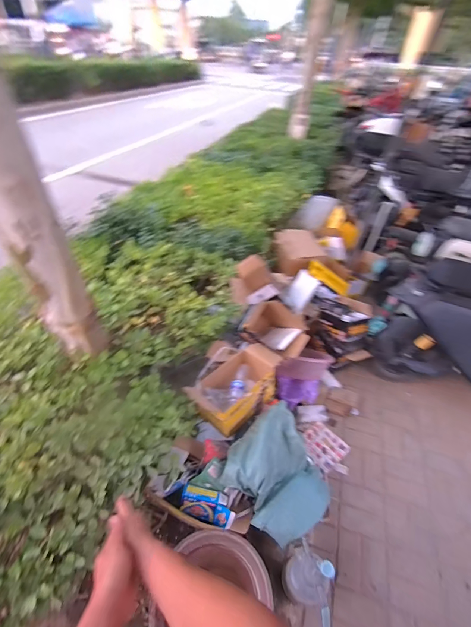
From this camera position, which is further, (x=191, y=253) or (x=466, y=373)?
(x=191, y=253)

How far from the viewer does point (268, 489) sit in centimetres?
104.1

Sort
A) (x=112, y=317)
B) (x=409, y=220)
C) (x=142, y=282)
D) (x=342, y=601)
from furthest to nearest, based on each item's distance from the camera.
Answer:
(x=409, y=220) > (x=142, y=282) > (x=112, y=317) > (x=342, y=601)

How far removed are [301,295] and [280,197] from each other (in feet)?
4.359

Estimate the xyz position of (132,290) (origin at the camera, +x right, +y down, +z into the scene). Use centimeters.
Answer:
(-56.0, -11.8, 161.2)

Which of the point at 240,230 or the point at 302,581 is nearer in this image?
the point at 302,581

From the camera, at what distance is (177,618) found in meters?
0.353

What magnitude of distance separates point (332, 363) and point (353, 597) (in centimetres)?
99.5

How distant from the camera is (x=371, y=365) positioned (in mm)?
1691

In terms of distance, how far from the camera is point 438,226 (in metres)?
2.139

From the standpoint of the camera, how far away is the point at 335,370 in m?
1.792

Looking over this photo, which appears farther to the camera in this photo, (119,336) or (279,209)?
(279,209)

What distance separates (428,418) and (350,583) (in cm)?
99.7

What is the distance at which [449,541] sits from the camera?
1.143 meters

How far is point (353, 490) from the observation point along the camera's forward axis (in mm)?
1291

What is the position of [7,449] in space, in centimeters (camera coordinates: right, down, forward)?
(-77.8, 46.6, 97.2)

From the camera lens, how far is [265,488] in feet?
3.384

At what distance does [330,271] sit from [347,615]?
5.344 feet

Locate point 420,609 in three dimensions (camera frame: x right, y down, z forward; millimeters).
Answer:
(664, 1067, 978)

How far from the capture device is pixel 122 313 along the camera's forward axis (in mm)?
1456

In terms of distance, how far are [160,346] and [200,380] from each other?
0.245 m

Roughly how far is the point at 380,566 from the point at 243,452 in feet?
2.320

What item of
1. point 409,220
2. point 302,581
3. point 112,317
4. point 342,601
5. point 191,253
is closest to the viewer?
point 302,581
